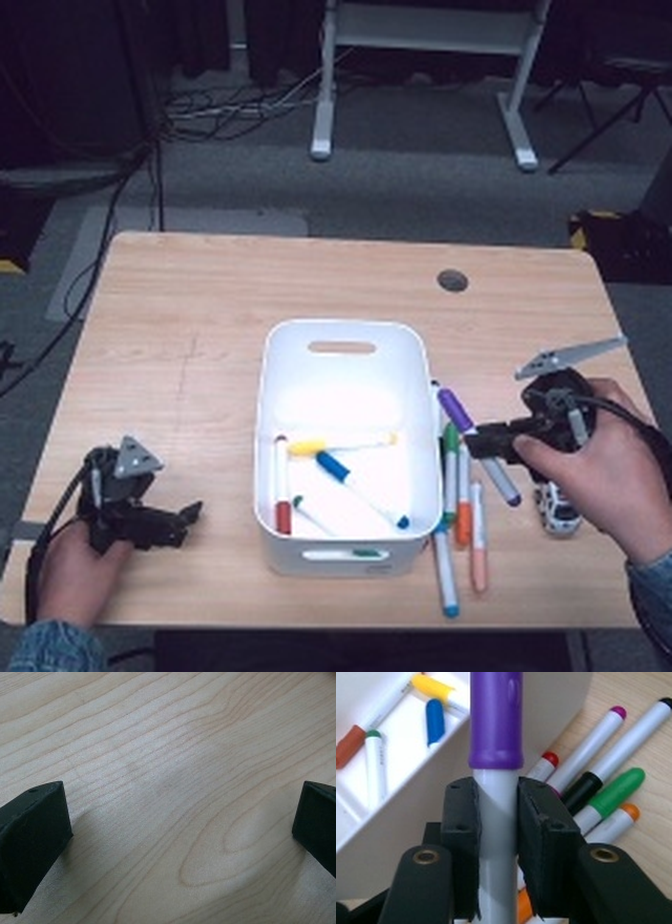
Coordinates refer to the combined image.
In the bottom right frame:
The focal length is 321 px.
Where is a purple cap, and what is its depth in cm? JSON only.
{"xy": [495, 699], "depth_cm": 9.4}
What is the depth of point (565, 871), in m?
0.074
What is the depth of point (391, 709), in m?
0.308
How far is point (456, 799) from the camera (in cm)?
8.9
